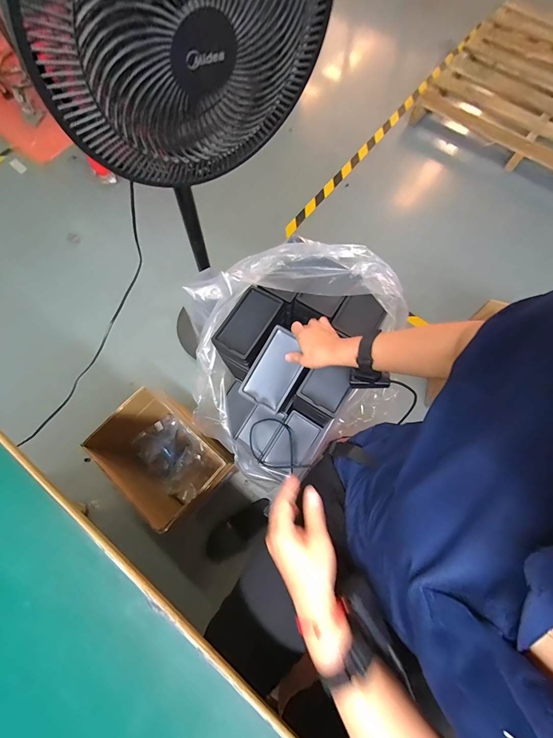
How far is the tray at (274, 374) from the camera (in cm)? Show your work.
Opposite edges: (291, 332), (252, 399)
True size ≈ 15.8 cm
Size in pixels = √((291 − 252)² + (399 − 332)²) = 78 px
Focal length ≈ 310 px
Distance = focal length × true size / size in pixels = 310 × 15.8 / 78 = 62.8 cm
